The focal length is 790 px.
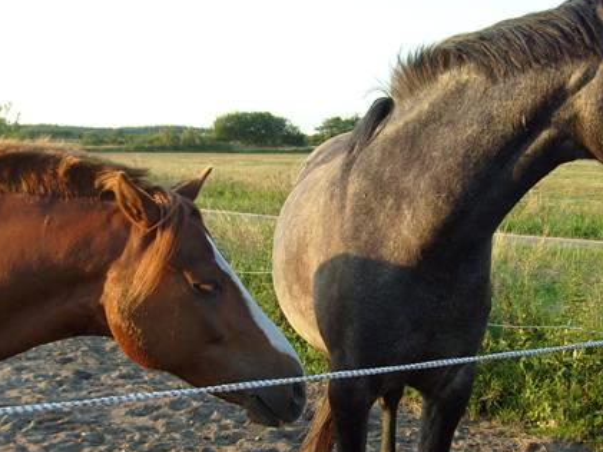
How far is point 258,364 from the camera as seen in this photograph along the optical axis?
250 cm

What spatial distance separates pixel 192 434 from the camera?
18.0 feet

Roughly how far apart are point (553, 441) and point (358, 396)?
8.75ft

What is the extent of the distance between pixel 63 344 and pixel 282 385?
222 inches

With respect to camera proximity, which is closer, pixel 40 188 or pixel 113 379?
pixel 40 188

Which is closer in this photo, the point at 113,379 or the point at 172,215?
the point at 172,215

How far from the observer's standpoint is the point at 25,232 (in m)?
2.47

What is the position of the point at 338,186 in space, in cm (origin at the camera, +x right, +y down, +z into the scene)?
(17, -17, 353)

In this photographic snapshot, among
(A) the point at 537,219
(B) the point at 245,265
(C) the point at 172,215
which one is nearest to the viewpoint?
(C) the point at 172,215

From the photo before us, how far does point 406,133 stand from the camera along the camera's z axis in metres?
3.27

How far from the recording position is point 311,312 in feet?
13.2

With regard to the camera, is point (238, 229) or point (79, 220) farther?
point (238, 229)

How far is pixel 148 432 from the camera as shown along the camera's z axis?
549cm

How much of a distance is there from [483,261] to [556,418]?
9.29 ft

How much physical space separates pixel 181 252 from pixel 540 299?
5172mm

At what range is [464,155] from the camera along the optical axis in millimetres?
3029

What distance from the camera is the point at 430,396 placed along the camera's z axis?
11.3 ft

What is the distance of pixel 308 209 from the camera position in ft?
13.1

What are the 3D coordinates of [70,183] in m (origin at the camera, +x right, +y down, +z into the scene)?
(-0.73, -0.13, 2.54)

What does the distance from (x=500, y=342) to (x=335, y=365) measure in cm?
327

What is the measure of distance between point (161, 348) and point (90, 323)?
0.25 m

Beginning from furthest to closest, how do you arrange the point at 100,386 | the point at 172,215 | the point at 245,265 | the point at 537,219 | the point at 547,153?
the point at 537,219
the point at 245,265
the point at 100,386
the point at 547,153
the point at 172,215

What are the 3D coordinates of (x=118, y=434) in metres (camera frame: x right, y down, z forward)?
(-1.28, 1.45, 5.44)
